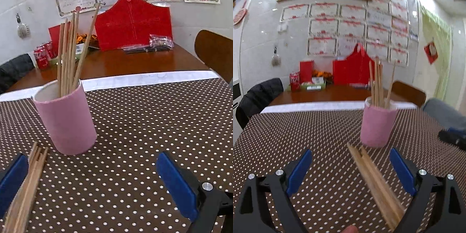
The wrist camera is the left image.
<question>Need to know the nearer one: the wooden chair at [220, 54] or the chopsticks at [24, 197].
Options: the chopsticks | the wooden chair</question>
<answer>the chopsticks</answer>
<question>Need to know the nearer one: the red bag at [134, 23] or the point at [80, 93].
Options: the red bag at [134, 23] | the point at [80, 93]</question>
<answer>the point at [80, 93]</answer>
<question>Need to know the nearer one: the point at [161, 87] or the pink cup at [67, 122].
Options: the point at [161, 87] | the pink cup at [67, 122]</question>
<answer>the pink cup at [67, 122]</answer>
<question>Need to know the nearer one: the point at [101, 28] or the point at [48, 34].
Options: the point at [101, 28] | the point at [48, 34]</question>
<answer>the point at [101, 28]</answer>
<question>Need to know the nearer one: the point at [173, 49] or the point at [203, 143].
Options: the point at [203, 143] | the point at [173, 49]</question>
<answer>the point at [203, 143]</answer>
<question>Using depth, how far is the chopsticks at [24, 197] from the wooden chair at [220, 54]?
Options: 86.1cm | 140.1cm</question>
<answer>86.1cm</answer>
<question>Judge whether the point at [178, 220] lies more than 30cm away from the camera.
Options: Yes | No</question>
<answer>No</answer>
<question>distance from the pink cup at [67, 122] to the red bag at [134, 23]?
Options: 40.3cm | 70.2cm</question>
<answer>70.2cm</answer>
